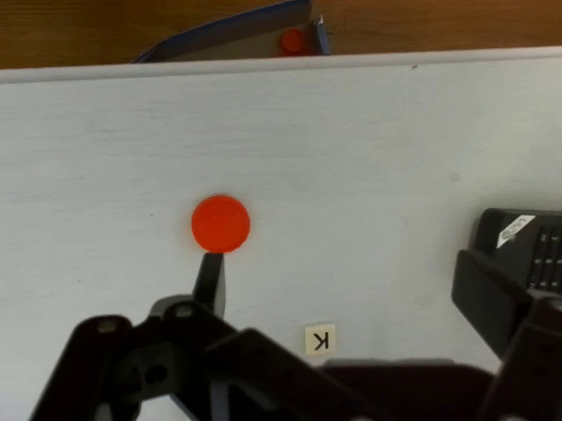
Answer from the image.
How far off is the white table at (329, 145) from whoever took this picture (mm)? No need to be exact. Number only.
241
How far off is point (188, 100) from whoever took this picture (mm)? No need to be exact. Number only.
221
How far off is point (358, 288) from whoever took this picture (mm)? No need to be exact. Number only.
265
